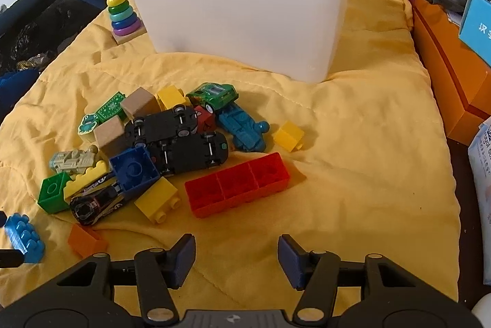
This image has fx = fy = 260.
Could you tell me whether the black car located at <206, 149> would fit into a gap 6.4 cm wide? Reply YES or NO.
YES
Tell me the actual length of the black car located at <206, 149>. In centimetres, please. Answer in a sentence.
The longest measurement of the black car located at <206, 149> is around 6.3 cm.
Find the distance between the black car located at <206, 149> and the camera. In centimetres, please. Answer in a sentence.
Relative to the camera, the black car located at <206, 149> sits at a depth of 20.4 cm.
